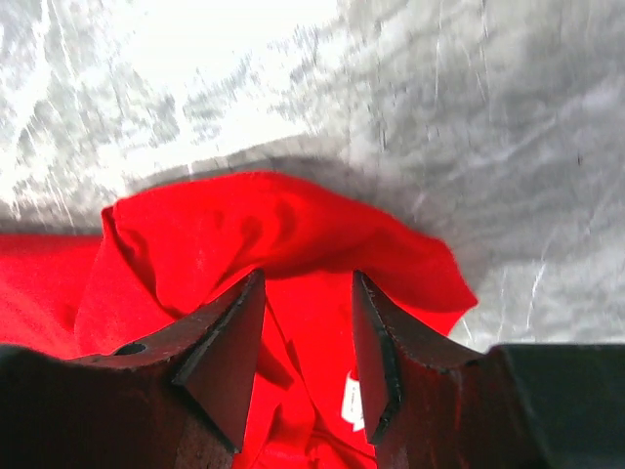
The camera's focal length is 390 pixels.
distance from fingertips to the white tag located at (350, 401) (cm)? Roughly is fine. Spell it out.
Eight centimetres
